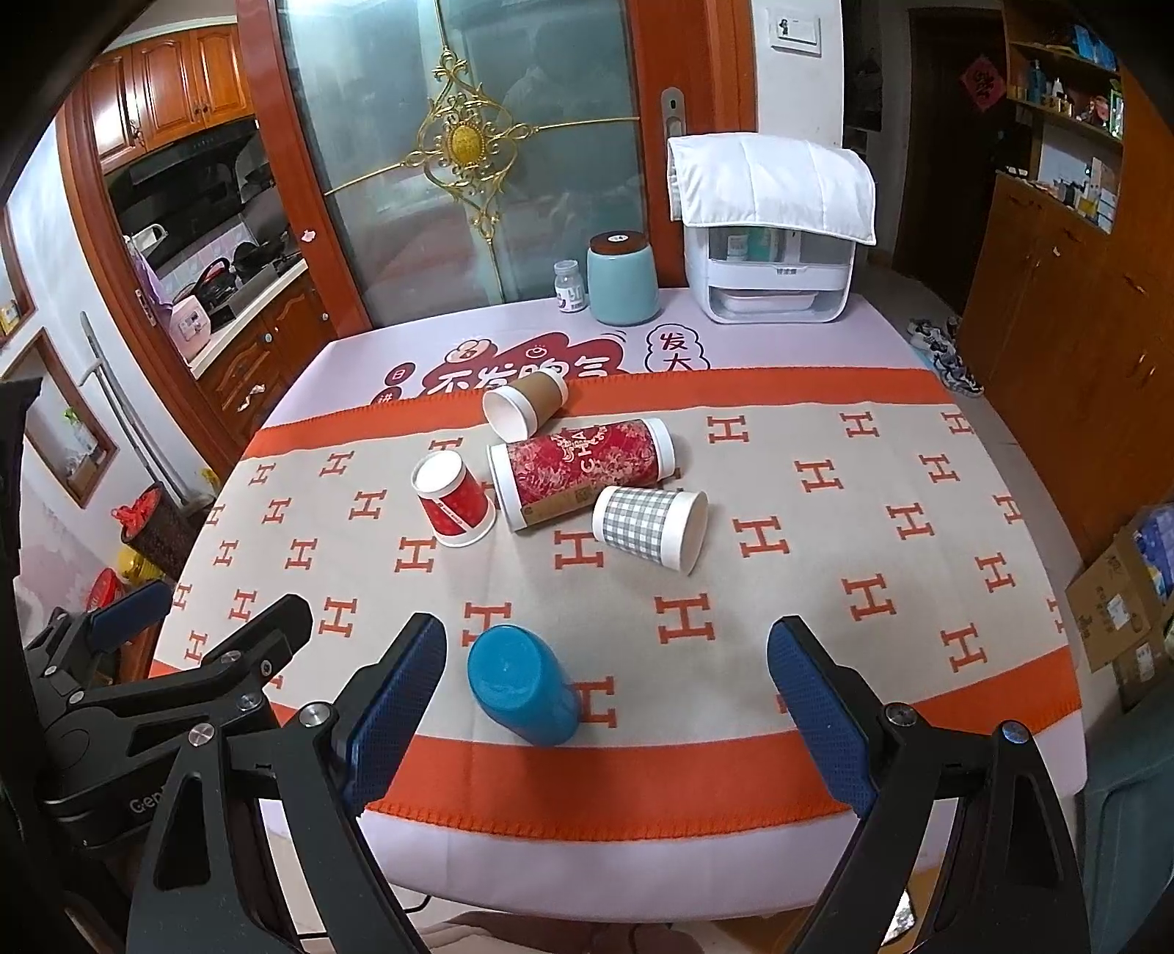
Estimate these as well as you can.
The tall red patterned cup @ <584, 470> is the goal; which way does the blue plastic cup @ <523, 687> move relative to the camera: farther or closer? Farther
Pick the grey checked cup @ <651, 529> as your reference: is the small red paper cup @ <453, 500> to the left or to the right in the frame? Left
would the brown cup @ <525, 408> travel farther from the camera or closer to it on its way to the blue plastic cup @ <523, 687>? Closer
Given the blue plastic cup @ <523, 687>, is the brown cup @ <525, 408> down or up from it in the picture? Up
Toward the blue plastic cup @ <523, 687>, does the grey checked cup @ <651, 529> need to move up or down in the image? Down
Seen from the camera, does the blue plastic cup @ <523, 687> have to move closer or farther to get over to the small red paper cup @ <453, 500>? Farther
